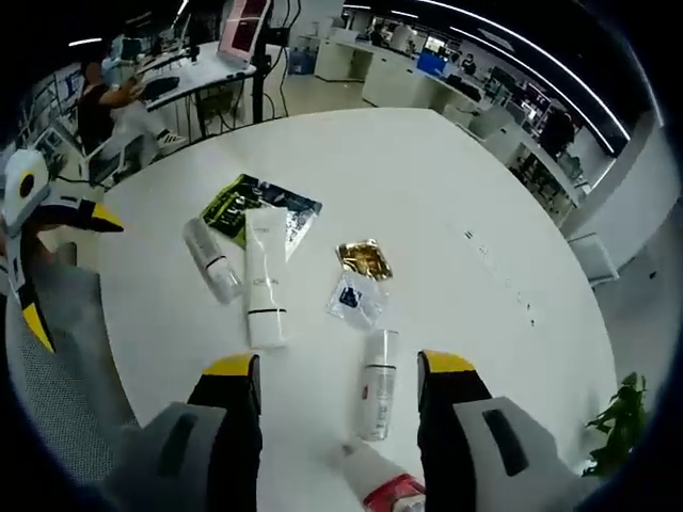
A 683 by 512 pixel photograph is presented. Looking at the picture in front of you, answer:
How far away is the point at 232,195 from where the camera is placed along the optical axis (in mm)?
317

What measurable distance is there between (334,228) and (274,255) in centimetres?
10.4

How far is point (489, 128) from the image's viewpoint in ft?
4.217

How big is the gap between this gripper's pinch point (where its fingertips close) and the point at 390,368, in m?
0.110

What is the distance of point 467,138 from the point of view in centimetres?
70.2

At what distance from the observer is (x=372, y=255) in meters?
0.312

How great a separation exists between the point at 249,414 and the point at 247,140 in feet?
1.610

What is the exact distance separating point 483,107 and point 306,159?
2271mm

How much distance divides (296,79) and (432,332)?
3739 mm

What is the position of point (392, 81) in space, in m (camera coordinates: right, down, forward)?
(0.615, -2.000, 1.951)

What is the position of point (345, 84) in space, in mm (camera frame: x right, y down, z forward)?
(108, -2691, 2782)

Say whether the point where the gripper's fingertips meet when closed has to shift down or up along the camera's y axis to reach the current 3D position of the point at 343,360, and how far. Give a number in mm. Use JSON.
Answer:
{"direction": "down", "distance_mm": 61}

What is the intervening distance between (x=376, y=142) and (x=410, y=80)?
218.8cm

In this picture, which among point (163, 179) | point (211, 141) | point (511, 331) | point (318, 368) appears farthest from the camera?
point (211, 141)

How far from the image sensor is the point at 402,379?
0.762 ft

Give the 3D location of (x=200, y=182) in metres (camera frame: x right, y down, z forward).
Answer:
(-0.242, -0.129, 0.327)

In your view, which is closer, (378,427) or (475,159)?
(378,427)

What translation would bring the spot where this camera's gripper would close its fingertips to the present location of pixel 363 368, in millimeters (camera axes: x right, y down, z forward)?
(17, 72, 105)

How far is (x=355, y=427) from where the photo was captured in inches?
7.67

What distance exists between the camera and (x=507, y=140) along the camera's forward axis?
53.86 inches

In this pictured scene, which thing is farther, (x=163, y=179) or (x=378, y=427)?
(x=163, y=179)

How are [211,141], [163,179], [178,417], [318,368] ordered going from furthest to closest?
[211,141]
[163,179]
[318,368]
[178,417]

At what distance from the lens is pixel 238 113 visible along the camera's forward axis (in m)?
1.589

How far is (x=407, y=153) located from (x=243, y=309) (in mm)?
489

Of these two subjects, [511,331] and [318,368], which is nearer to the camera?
[318,368]

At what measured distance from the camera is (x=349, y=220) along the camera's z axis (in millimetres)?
340

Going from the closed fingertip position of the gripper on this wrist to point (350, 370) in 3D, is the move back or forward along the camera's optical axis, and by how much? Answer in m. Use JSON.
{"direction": "forward", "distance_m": 0.102}
